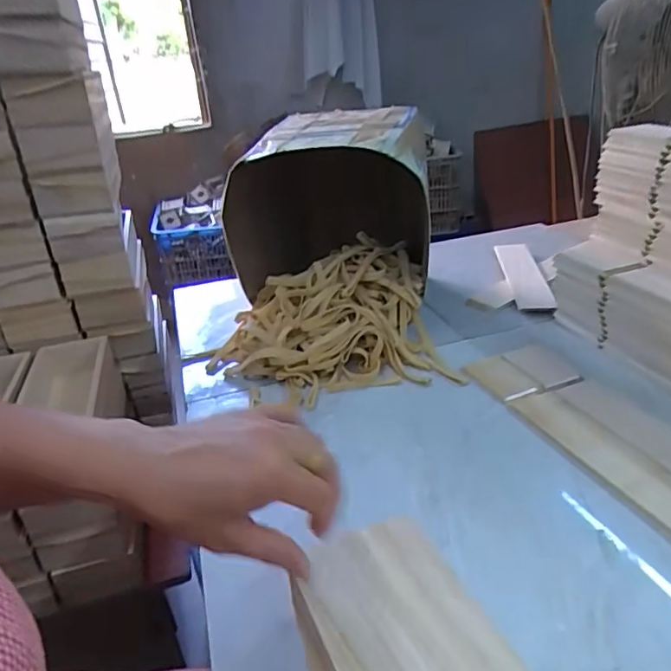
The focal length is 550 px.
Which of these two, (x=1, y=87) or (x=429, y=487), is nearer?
(x=429, y=487)

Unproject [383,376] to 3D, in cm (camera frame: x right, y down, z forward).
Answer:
(6.3, 5.3, 70.3)

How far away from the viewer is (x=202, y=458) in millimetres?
312

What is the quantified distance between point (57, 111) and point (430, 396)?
0.614m

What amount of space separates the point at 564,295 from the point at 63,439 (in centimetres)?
68.2

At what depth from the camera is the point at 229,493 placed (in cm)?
30.6

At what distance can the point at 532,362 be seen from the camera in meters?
0.691

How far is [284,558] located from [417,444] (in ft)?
0.972

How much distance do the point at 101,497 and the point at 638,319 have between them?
2.083 ft

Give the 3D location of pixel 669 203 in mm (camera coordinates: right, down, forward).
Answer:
(397, -157, 649)

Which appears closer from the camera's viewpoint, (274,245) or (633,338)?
(633,338)

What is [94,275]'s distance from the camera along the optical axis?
846 mm

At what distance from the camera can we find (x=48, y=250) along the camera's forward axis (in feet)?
2.667

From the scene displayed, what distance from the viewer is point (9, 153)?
2.423 feet

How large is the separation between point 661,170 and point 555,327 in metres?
0.246

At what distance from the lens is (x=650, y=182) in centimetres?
67.0

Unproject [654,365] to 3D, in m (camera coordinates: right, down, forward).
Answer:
(0.378, 0.036, 0.644)

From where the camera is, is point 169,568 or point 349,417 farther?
point 169,568

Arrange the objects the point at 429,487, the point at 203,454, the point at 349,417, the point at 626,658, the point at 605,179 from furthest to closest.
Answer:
the point at 605,179 → the point at 349,417 → the point at 429,487 → the point at 626,658 → the point at 203,454

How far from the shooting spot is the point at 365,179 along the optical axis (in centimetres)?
73.4

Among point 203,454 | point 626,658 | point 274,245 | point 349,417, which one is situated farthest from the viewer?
point 274,245

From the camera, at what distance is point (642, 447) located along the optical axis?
54.0 centimetres

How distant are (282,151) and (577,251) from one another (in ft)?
1.489
